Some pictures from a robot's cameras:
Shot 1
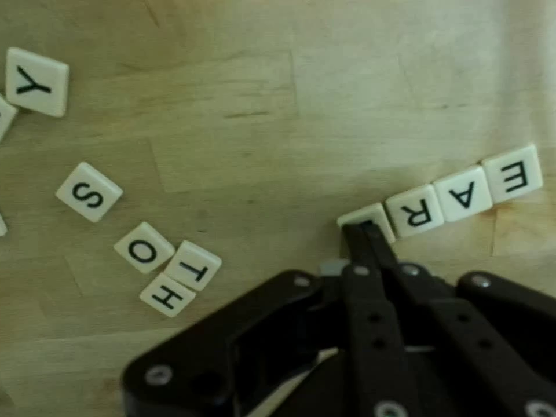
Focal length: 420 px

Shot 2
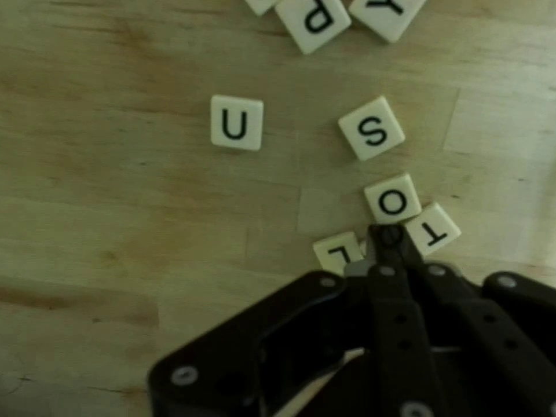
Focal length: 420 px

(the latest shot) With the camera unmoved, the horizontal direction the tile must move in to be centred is left.
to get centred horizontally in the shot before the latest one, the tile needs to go right.
